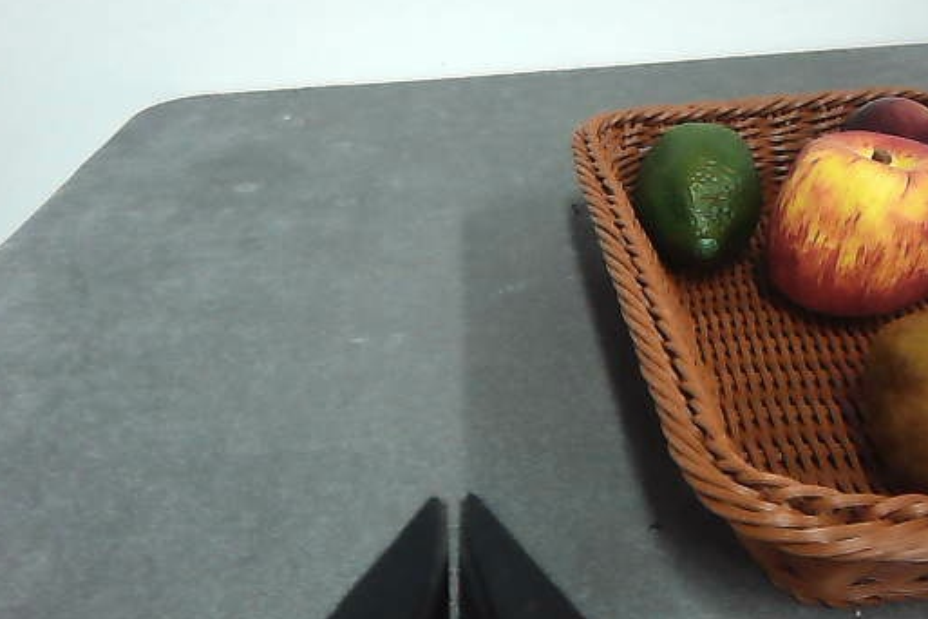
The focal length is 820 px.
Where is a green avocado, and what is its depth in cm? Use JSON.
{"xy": [699, 189], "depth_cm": 35.3}
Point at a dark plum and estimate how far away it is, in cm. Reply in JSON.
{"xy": [910, 116], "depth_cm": 36.5}
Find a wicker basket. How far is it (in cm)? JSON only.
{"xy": [695, 413], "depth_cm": 22.7}
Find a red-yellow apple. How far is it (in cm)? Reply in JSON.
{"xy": [867, 221], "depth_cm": 30.3}
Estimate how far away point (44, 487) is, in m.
0.30
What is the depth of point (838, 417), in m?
0.29
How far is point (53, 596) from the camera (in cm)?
26.0
